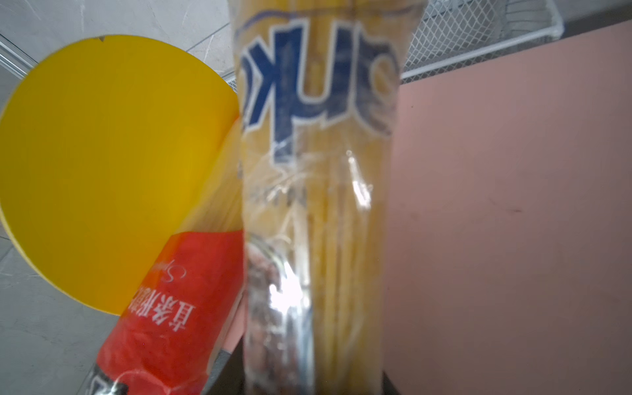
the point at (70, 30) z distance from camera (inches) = 15
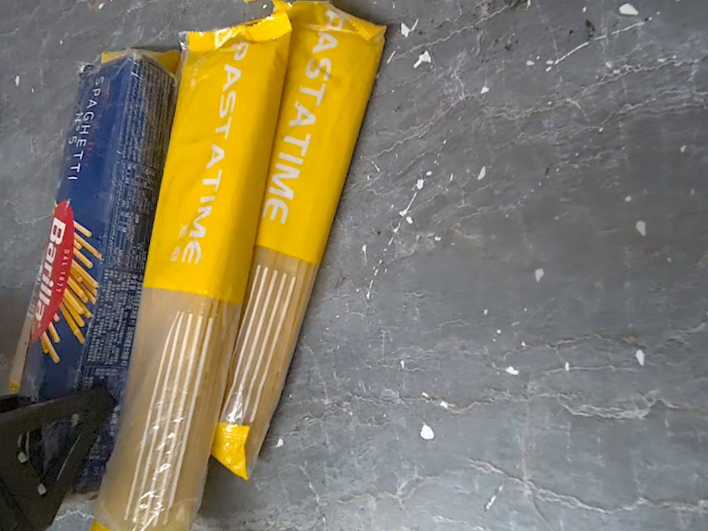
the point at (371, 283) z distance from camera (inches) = 12
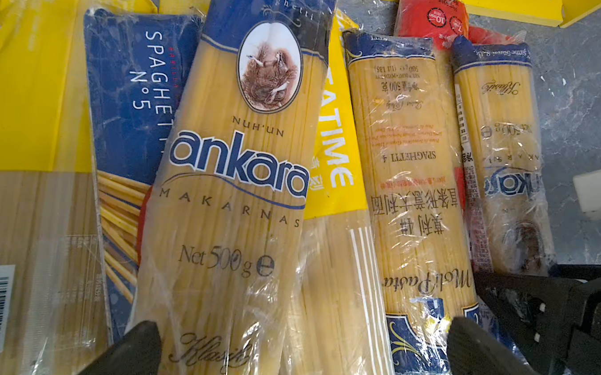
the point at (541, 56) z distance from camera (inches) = 16
